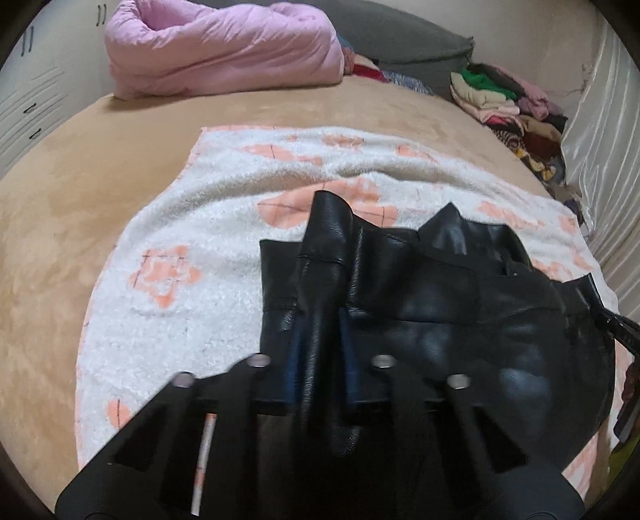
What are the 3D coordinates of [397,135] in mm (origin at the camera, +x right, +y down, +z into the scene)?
(180, -275, 487)

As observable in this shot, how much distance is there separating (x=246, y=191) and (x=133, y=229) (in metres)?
0.120

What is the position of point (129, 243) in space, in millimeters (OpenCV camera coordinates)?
(-173, -14, 180)

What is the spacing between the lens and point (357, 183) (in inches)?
10.66

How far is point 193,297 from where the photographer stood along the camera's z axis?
16.4 cm

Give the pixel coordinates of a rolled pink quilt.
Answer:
(223, 51)

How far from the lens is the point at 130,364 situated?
12.1cm

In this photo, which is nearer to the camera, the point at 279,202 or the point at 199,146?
the point at 279,202

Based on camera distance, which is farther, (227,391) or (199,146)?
(199,146)

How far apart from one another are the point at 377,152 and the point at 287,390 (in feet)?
1.165

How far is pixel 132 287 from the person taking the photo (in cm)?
15.6

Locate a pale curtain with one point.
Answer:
[600, 139]

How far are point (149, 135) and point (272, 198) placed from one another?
1.062ft

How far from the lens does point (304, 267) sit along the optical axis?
13.5 centimetres

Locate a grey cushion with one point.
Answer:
[399,36]

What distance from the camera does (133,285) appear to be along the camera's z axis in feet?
0.517

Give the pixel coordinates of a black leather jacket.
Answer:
(460, 319)

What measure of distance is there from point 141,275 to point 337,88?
869 mm

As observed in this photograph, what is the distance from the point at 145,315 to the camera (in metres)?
0.146

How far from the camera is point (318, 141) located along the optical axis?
34.3 cm

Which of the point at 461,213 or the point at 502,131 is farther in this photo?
the point at 502,131
